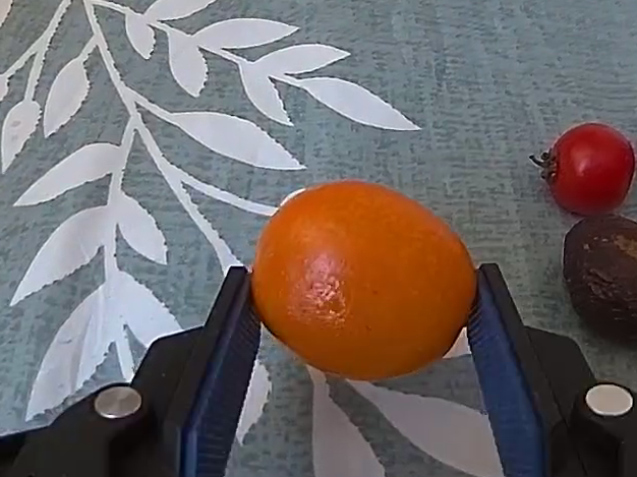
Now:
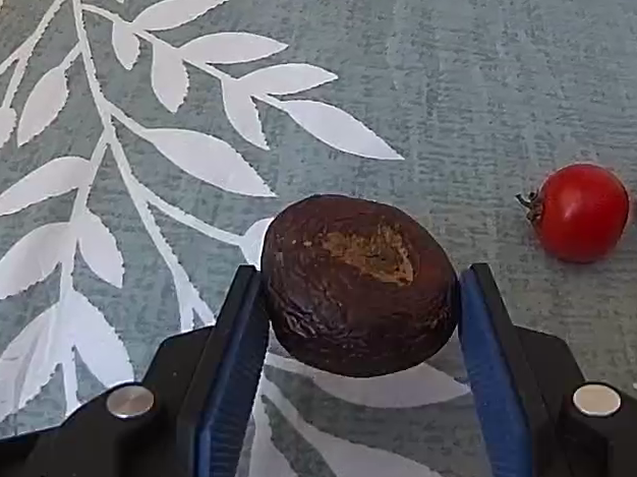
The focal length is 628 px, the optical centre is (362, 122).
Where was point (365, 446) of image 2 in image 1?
[419, 396]
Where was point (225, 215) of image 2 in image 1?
[259, 189]
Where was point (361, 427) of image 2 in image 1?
[408, 384]
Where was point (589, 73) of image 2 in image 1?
[583, 44]
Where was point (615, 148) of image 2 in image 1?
[613, 112]
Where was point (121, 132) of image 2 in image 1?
[147, 118]
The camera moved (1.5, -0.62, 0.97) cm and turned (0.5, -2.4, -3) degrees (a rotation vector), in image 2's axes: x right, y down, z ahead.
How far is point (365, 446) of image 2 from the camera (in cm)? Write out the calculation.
Same point in image 1: (419, 396)
Lens distortion: too large to triangulate
Depth ≈ 12.9 cm
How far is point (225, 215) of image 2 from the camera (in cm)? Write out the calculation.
Same point in image 1: (259, 189)
Lens distortion: small
Corrected for the turn = (259, 189) rotated by (-0.5, 2.4, 3) degrees = (282, 189)
Parallax in x = 282 − 225 = 57 px
Pixels from centre = 282 − 362 = -80 px
Depth = (focal length × move right − pixels from centre × move ahead) / parallax = (628 × 1.5 − (-80) × 0.97) / 57 = (942 − (-77.6)) / 57 = 1019.6 / 57 = 17.9 cm
